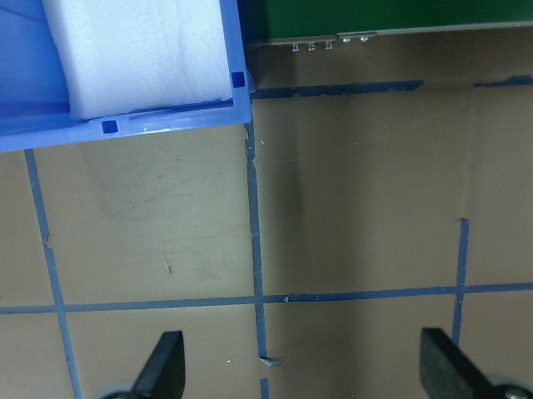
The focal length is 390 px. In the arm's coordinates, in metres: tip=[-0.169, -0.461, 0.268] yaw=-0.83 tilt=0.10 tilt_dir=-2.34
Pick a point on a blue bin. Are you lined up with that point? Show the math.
Blue bin: pixel (34, 95)
Spot straight below the gripper: (279, 199)
Error right in the image ≈ -0.212 m
Error up in the image ≈ 0.114 m
Image right, in the arm's axes = (cos(yaw), sin(yaw)) = (cos(-0.83), sin(-0.83)) = (0.675, -0.738)
Image up, in the arm's axes = (-sin(yaw), cos(yaw)) = (0.738, 0.675)
Move = error right × image right + error up × image up = -0.212 × (0.675, -0.738) + 0.114 × (0.738, 0.675) = (-0.059, 0.233) m
Goal = tip + move = (-0.169, -0.461) + (-0.059, 0.233) = (-0.228, -0.228) m
Distance to move = √((-0.059)² + 0.233²) = 0.240 m
Lined up (within 0.02 m)? 0.240 ≥ 0.02, so no
